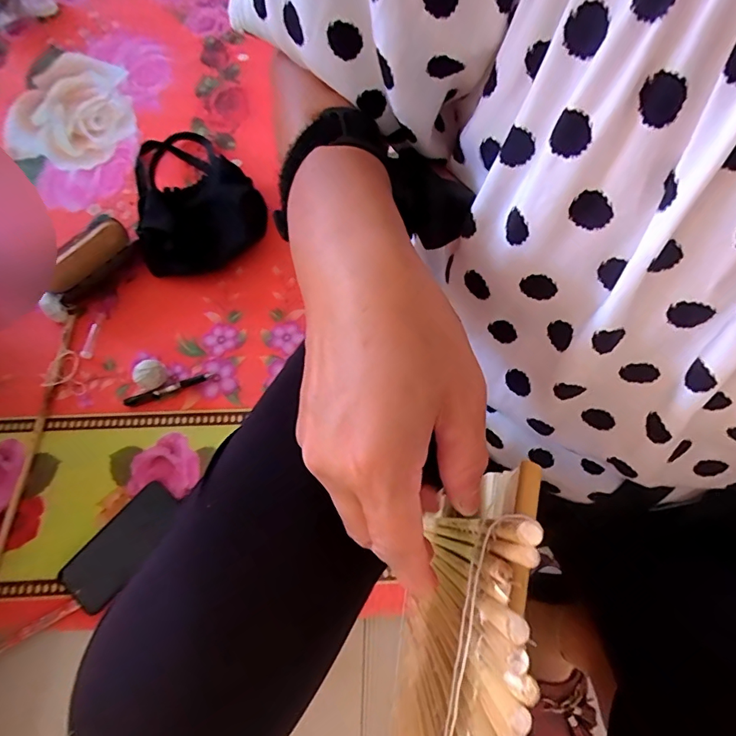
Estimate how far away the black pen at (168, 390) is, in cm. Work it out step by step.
Edges: (124, 404), (213, 375)
Physical span across the view ≈ 14.2 cm
Span in the image = √((213 − 124)² + (404 − 375)²) = 94 px
Focal length ≈ 460 px
Distance = focal length × physical span ÷ span in the image = 460 × 14.2 ÷ 94 = 69.5 cm
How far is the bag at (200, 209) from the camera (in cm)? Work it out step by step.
Edges: (195, 132), (195, 276)
Physical span across the view ≈ 24.3 cm
Span in the image = 276 − 132 = 144 px
Distance = focal length × physical span ÷ span in the image = 460 × 24.3 ÷ 144 = 77.6 cm
